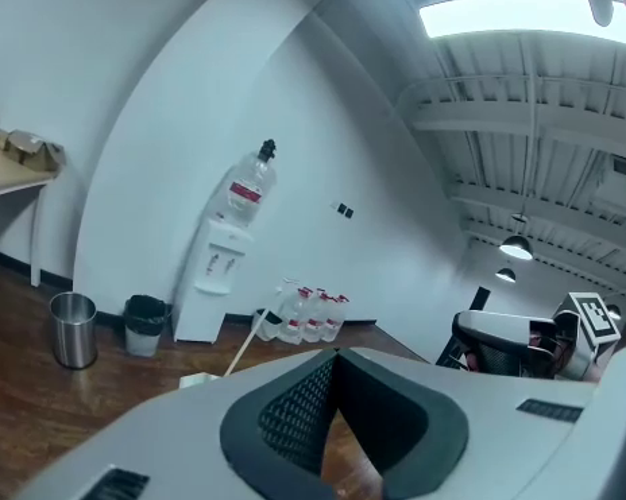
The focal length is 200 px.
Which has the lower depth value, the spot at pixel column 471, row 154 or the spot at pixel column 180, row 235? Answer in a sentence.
The spot at pixel column 180, row 235 is nearer the lens.

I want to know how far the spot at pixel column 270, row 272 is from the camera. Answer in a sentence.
The depth is 182 cm.

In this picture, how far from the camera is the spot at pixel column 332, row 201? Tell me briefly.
194 cm.

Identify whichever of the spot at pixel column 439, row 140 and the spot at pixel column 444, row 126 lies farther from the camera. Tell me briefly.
The spot at pixel column 439, row 140.

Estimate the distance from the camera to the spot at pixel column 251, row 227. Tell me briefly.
158 cm.

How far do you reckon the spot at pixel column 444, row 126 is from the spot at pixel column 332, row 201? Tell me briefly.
160 cm

